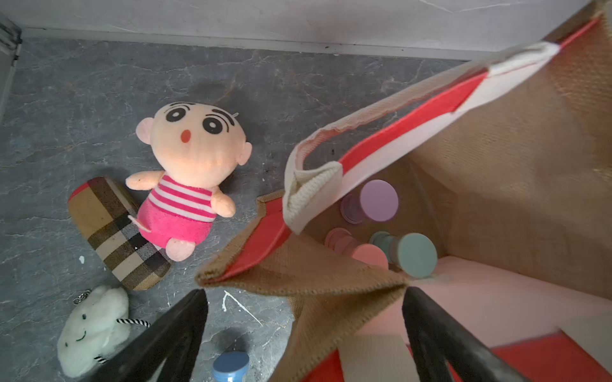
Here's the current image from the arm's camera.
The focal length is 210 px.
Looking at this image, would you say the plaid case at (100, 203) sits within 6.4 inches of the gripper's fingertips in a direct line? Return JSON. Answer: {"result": false}
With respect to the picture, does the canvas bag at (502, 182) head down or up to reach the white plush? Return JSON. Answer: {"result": "down"}
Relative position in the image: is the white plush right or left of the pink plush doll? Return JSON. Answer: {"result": "left"}
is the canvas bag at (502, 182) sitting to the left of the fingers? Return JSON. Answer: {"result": false}
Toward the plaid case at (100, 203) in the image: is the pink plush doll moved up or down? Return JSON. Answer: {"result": "down"}
